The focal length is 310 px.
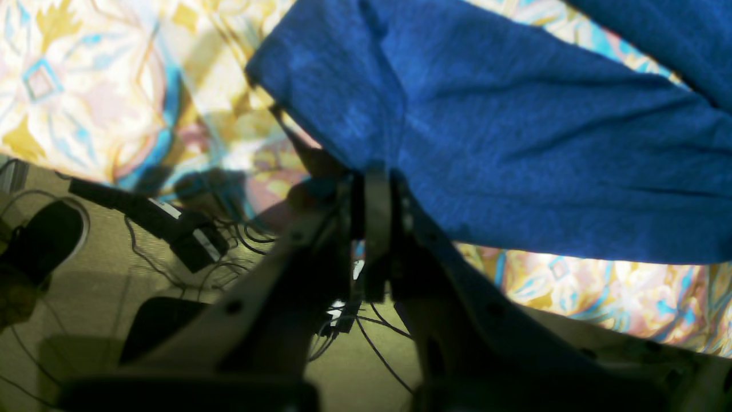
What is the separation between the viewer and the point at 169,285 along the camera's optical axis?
0.807 m

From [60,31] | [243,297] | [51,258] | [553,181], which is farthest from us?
[51,258]

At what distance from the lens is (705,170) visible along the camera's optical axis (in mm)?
174

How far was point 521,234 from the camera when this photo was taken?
0.156 meters

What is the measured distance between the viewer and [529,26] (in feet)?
0.458

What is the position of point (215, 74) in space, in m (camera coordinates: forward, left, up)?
(0.114, 0.057, 0.050)

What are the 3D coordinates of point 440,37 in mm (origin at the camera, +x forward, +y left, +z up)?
(123, -27, 68)

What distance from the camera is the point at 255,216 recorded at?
0.128 meters

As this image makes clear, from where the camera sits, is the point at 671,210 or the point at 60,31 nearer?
the point at 60,31

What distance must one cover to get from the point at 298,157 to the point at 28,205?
0.954 metres

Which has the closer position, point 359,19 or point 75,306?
point 359,19

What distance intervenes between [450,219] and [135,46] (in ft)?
0.455

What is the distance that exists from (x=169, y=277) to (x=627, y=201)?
3.070 ft

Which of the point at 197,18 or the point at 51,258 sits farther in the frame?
the point at 51,258

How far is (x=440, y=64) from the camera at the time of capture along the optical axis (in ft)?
0.415

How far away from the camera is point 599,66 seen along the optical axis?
0.146m

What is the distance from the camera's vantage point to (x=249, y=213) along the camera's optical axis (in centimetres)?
12.7

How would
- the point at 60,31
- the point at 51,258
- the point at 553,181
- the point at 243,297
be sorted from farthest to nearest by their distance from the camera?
1. the point at 51,258
2. the point at 553,181
3. the point at 60,31
4. the point at 243,297

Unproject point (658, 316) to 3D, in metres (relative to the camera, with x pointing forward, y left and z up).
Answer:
(0.214, -0.201, -0.075)

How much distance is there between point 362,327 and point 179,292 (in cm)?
53.9

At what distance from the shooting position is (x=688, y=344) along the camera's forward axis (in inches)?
9.20

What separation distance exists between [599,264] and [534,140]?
0.322 feet

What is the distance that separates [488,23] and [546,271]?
133 mm
